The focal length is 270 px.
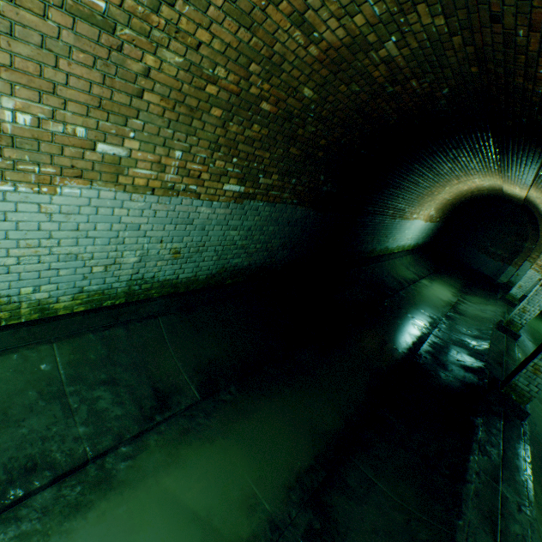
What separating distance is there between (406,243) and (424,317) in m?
5.21

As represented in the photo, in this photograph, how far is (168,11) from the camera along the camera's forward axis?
2.06m

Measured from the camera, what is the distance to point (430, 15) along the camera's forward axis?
246 centimetres

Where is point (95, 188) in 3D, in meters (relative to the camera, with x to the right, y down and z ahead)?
(-1.74, -0.82, 2.71)

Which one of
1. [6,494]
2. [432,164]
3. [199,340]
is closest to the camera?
[6,494]

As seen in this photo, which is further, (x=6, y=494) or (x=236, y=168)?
(x=236, y=168)

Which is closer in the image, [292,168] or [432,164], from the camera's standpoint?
[292,168]

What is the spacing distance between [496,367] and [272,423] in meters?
6.25

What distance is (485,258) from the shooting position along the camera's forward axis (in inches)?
680

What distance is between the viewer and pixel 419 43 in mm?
2851

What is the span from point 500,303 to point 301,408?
13.2m

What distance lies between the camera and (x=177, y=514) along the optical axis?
2.63m

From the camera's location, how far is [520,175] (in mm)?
7391

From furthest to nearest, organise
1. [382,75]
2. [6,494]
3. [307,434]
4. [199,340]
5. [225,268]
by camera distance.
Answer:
[225,268]
[199,340]
[307,434]
[382,75]
[6,494]

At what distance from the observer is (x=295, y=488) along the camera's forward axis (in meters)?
3.20

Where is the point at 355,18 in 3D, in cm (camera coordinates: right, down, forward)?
(77, -229, 250)

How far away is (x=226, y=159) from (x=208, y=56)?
1172 millimetres

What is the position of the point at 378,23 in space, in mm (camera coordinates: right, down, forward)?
(1005, -2317, 2575)

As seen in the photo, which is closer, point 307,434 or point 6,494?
point 6,494

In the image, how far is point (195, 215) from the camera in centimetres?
375

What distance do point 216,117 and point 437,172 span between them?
792cm

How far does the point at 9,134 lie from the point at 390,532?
513cm

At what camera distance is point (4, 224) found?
239 cm
